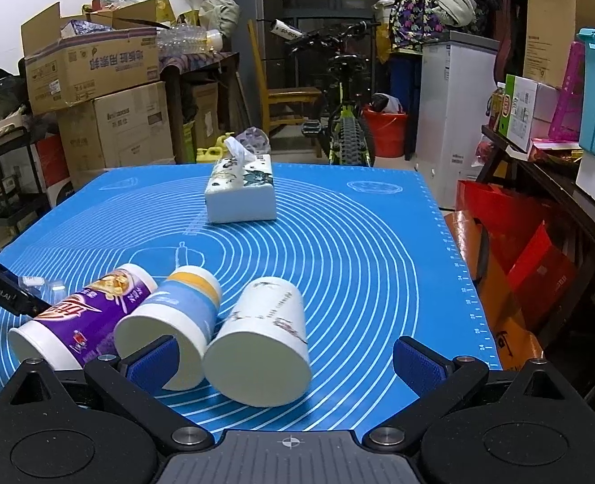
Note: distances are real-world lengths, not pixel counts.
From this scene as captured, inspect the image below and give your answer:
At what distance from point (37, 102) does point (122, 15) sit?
51.4 centimetres

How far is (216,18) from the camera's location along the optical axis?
151.8cm

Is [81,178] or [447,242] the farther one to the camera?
[81,178]

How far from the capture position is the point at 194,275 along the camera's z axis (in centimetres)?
24.6

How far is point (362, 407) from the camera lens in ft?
0.67

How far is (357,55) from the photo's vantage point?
2.868 feet

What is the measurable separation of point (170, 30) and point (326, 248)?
126.1 cm

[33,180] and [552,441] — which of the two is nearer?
[552,441]

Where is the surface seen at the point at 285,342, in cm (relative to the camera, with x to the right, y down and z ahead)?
(-0.6, 5.3, 17.2)

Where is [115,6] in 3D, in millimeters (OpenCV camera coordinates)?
(-924, -1240, 1219)

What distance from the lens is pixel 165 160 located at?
4.211ft

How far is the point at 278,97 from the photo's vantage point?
1940 millimetres

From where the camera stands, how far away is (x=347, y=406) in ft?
0.67

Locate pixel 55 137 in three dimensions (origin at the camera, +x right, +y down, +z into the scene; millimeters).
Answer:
(-893, -405, 965)

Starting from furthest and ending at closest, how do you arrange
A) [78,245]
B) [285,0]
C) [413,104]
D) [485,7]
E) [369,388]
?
1. [285,0]
2. [413,104]
3. [485,7]
4. [78,245]
5. [369,388]

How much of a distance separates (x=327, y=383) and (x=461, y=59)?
1353 millimetres

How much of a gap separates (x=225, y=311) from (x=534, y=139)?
2.767ft

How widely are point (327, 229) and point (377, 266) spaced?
92 mm

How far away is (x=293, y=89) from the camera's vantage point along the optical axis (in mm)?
2089

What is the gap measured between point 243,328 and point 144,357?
8.0 cm

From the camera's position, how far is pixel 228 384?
0.19 metres

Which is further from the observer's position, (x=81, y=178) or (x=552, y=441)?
(x=81, y=178)

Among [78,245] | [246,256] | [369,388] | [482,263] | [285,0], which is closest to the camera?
[369,388]
